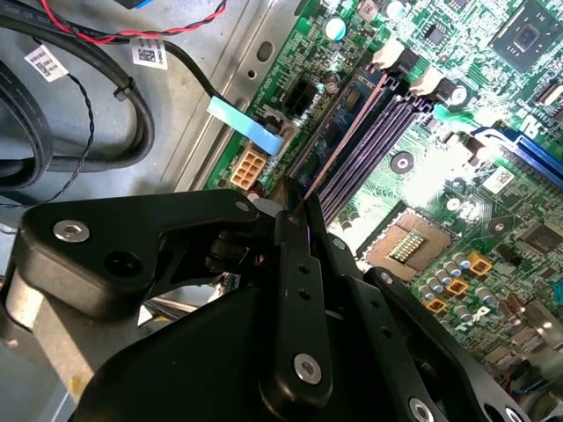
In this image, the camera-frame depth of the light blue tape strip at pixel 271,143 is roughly 0.148 m.
